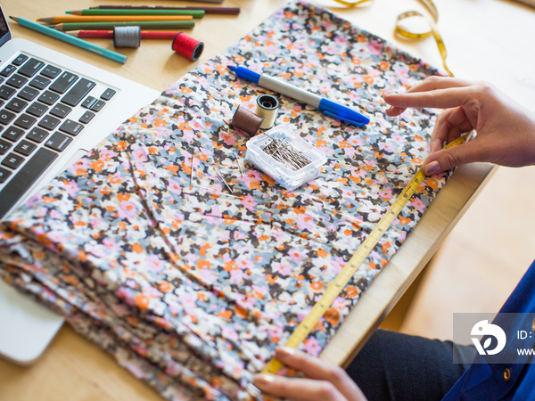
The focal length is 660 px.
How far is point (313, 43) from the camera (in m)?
0.692
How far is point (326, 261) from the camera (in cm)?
53.3
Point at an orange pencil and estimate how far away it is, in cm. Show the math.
Location: (110, 18)
Endpoints: (37, 20), (192, 18)
Size in pixels = sqrt((192 - 37)**2 + (20 - 18)**2) = 155 px
Physical size ~ 15.4 cm
Distance = focal length * physical size / size in pixels = 660 * 15.4 / 155 = 65.6 cm
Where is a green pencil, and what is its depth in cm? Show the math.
Location: (113, 24)
Endpoints: (53, 26), (193, 24)
Size in pixels = sqrt((193 - 53)**2 + (26 - 24)**2) = 140 px
Physical size ~ 14.1 cm
Distance = focal length * physical size / size in pixels = 660 * 14.1 / 140 = 66.5 cm
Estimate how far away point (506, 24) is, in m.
0.771
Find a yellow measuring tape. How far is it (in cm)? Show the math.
Location: (353, 265)
Endpoints: (269, 372), (467, 133)
Size in pixels = sqrt((467 - 269)**2 + (372 - 133)**2) = 310 px
Physical size ~ 24.7 cm
Distance = focal length * physical size / size in pixels = 660 * 24.7 / 310 = 52.6 cm
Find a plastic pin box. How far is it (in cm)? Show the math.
Location: (284, 157)
Endpoints: (248, 141), (320, 172)
Size in pixels = sqrt((320 - 248)**2 + (172 - 141)**2) = 78 px
Physical size ~ 6.9 cm
Distance = focal length * physical size / size in pixels = 660 * 6.9 / 78 = 58.4 cm
